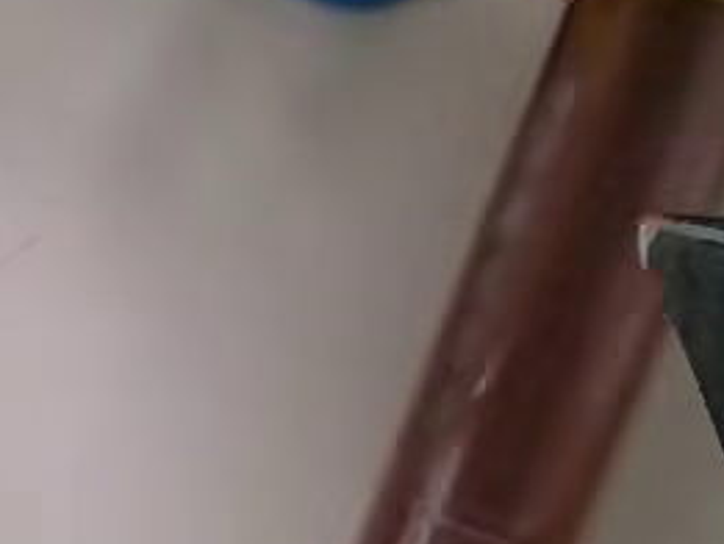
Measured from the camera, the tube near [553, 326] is 14.4cm away.
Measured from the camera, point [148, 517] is 17.2cm away.
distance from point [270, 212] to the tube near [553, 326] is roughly 5.1cm
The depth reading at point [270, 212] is 17.4cm.
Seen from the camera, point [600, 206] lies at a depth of 14.4cm.
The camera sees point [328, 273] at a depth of 17.1cm.
